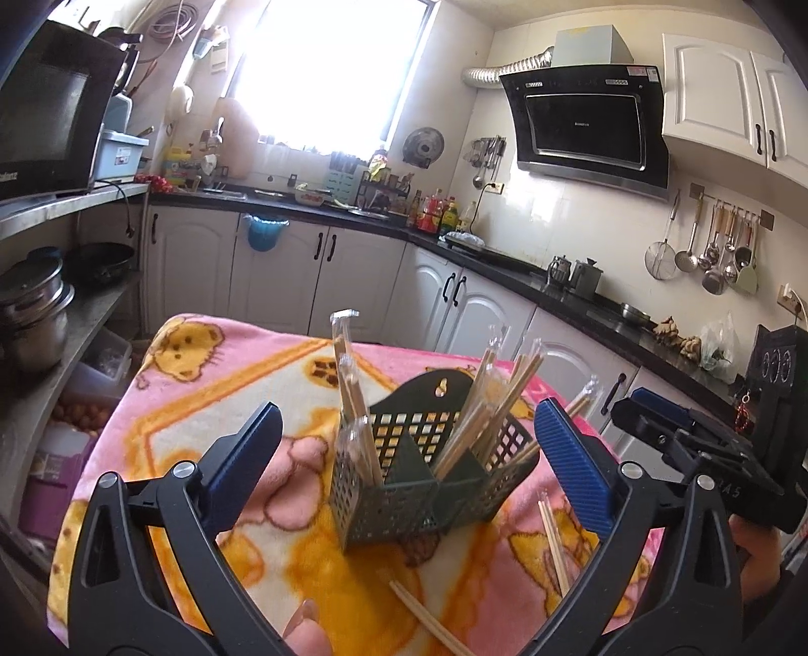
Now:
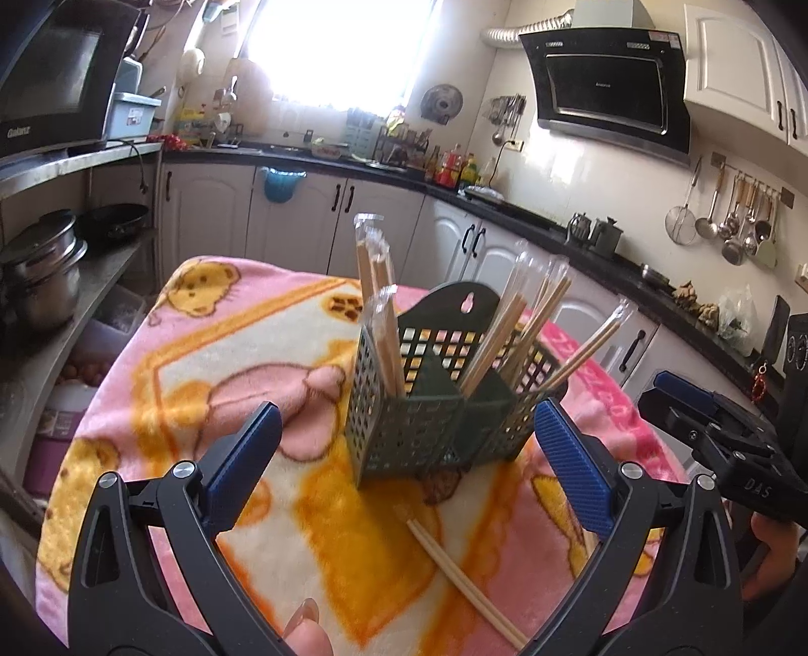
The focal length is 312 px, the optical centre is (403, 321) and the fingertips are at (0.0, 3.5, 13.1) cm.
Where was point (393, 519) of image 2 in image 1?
[376, 582]
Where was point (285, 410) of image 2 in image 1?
[272, 481]
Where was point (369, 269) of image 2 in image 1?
[343, 389]
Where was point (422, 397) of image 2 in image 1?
[397, 484]
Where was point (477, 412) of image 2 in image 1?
[451, 489]
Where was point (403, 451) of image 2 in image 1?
[384, 521]
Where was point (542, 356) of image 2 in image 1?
[515, 429]
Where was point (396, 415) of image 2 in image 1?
[375, 498]
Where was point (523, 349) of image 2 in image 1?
[498, 422]
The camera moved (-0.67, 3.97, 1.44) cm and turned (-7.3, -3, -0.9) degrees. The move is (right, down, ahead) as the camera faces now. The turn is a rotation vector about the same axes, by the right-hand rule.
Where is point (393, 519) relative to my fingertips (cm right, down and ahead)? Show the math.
In image 1: (376, 582)
Lens distortion: too large to triangulate
Estimated depth ≈ 21.2 cm
Right of the camera ≈ -0.8 cm
Down from the camera ≈ 15.8 cm
Offset = (right, down, depth) - fingertips = (-0.8, 15.8, 21.2) - (0.0, 3.5, 13.1) = (-0.8, 12.3, 8.1) cm
Is that point where the fingertips would close? no
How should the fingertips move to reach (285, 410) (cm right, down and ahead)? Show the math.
In image 1: (272, 481)
Lens distortion: too large to triangulate
Estimated depth ≈ 26.9 cm
Right of the camera ≈ -11.1 cm
Down from the camera ≈ 8.3 cm
Offset = (right, down, depth) - fingertips = (-11.1, 8.3, 26.9) - (0.0, 3.5, 13.1) = (-11.1, 4.8, 13.8) cm
Is that point where the fingertips would close? no
